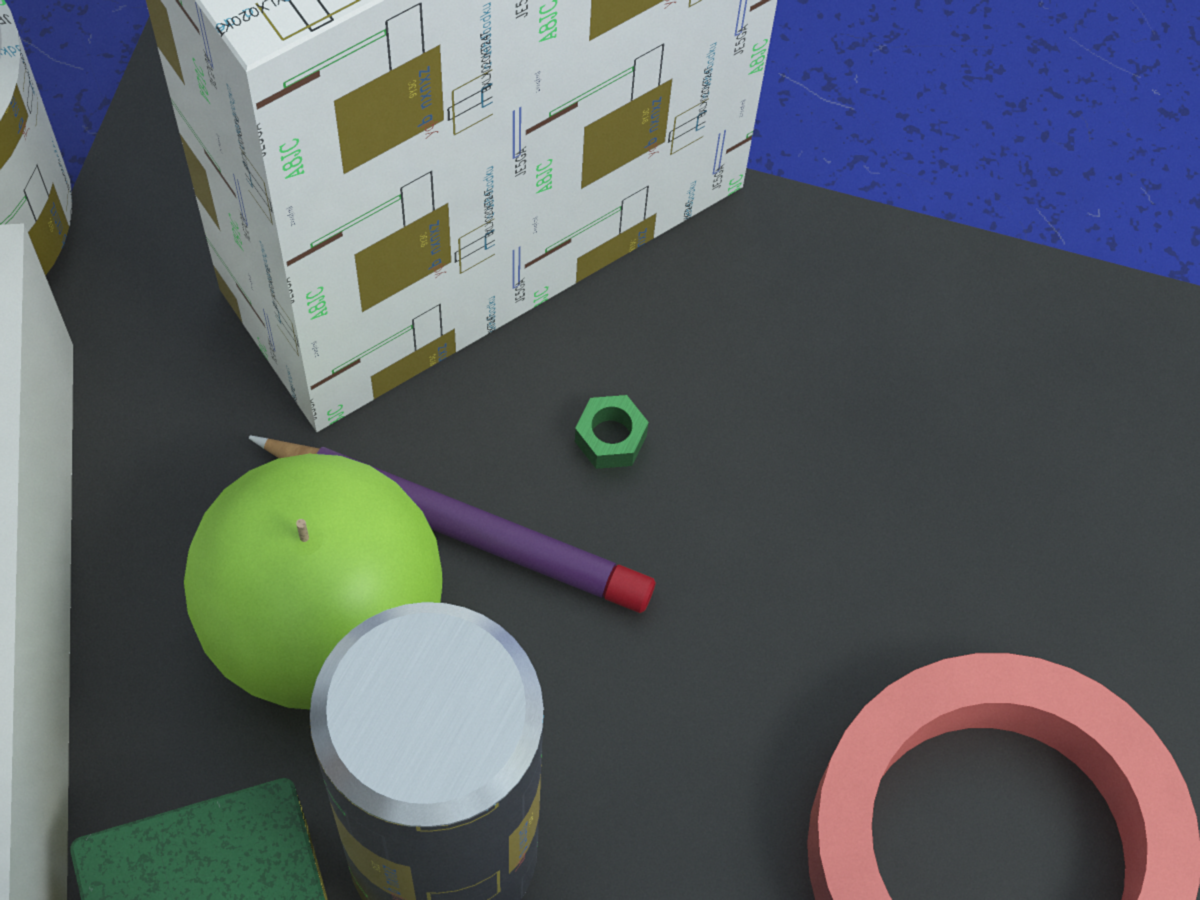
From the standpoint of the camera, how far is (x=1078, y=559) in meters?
0.661

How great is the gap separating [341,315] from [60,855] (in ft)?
0.551

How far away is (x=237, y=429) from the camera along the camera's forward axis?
669 millimetres

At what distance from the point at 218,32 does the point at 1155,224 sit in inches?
13.53

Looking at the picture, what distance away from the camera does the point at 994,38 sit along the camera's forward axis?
29.10 inches

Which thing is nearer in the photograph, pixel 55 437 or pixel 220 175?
pixel 220 175

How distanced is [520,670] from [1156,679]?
23.4cm

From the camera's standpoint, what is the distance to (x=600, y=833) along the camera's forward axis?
2.039 feet

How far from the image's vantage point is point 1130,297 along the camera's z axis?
2.293 ft

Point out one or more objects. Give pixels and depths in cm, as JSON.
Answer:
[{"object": "nut", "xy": [616, 413], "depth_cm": 66.9}]

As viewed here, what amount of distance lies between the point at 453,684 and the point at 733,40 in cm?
22.1

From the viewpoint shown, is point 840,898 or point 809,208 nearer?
point 840,898

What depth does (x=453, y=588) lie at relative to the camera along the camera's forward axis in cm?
65.0

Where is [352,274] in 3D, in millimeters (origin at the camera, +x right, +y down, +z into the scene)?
(-68, -48, 599)

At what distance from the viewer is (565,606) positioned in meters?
0.649

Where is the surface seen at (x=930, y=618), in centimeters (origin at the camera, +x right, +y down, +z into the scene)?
(9.8, 5.0, 65.2)

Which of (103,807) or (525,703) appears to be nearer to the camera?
(525,703)

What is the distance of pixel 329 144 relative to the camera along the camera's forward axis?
0.538 metres
